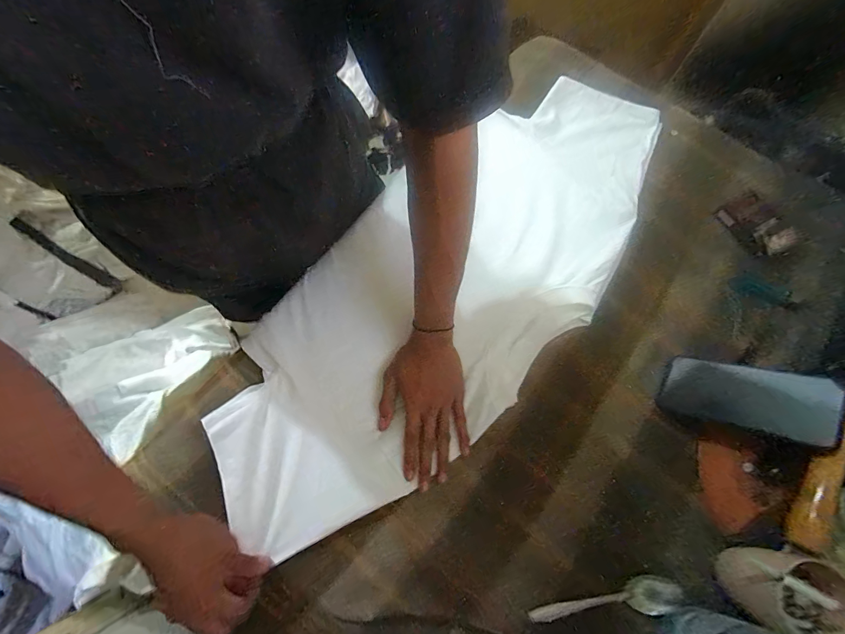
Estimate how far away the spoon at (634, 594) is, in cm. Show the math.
Edge pixels: (528, 612), (684, 604)
Physical span across the view ≈ 17.8 cm
Span in the image = √((684 − 528)² + (612 − 604)²) = 156 px
Focal length ≈ 370 px
Depth = focal length × physical span ÷ span in the image = 370 × 17.8 ÷ 156 = 42.2 cm
